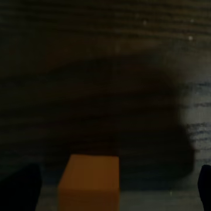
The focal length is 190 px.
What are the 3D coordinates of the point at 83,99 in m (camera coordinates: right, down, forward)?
(-0.010, -0.003, 0.093)

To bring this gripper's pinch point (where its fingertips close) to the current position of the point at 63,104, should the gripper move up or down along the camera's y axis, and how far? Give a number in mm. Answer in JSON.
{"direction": "up", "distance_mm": 37}

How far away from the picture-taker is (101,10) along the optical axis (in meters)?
0.082

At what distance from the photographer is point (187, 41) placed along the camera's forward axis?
0.083 meters

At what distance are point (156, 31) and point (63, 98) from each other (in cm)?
5.3

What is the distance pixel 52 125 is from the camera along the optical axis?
98 millimetres

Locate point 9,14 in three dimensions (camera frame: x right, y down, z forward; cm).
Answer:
(-4.1, -3.9, 8.4)

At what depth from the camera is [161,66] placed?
87mm

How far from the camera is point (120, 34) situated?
84 mm

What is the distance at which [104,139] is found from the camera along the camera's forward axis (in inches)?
3.87

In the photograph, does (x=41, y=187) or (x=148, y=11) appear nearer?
(x=148, y=11)

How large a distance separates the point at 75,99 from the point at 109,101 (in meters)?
0.016

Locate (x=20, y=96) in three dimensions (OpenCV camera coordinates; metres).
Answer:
(-0.041, -0.004, 0.094)

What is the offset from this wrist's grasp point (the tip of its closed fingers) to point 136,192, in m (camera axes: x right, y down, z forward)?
(0.011, 0.014, 0.010)

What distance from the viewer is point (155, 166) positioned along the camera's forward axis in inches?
3.98

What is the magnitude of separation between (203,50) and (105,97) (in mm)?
50

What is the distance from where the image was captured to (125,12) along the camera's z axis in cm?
8.1

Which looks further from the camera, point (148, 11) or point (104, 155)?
point (104, 155)

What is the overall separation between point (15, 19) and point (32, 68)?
0.071ft

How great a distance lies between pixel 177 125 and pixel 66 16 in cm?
7.3

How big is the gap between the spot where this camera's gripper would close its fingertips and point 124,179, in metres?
0.011

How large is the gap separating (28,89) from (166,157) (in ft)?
0.255

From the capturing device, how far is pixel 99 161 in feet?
0.323

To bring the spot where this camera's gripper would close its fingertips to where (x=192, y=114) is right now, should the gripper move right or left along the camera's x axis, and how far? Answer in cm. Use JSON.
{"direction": "right", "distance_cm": 3.7}
